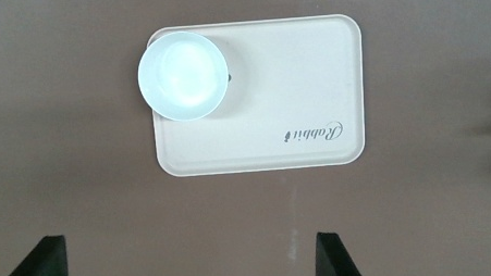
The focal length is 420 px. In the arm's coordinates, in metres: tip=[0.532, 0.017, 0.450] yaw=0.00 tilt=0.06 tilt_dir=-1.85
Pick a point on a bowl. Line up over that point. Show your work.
Bowl: at (184, 72)
Going straight down, the gripper lands at: (217, 85)
Gap right in the picture ≈ -0.046 m
Gap up in the picture ≈ 0.017 m
Picture right, in the arm's axes = (cos(yaw), sin(yaw)) = (cos(0.00), sin(0.00)) = (1.000, 0.000)
Picture up, in the arm's axes = (-sin(yaw), cos(yaw)) = (0.000, 1.000)
Move = gap right * picture right + gap up * picture up = -0.046 * (1.000, 0.000) + 0.017 * (0.000, 1.000) = (-0.046, 0.017) m
New position = tip + move = (0.532, 0.017) + (-0.046, 0.017) = (0.486, 0.034) m
Length of the move = sqrt((-0.046)^2 + 0.017^2) = 0.049 m
Lined up to begin with (within 0.02 m)? 0.049 >= 0.02, so no
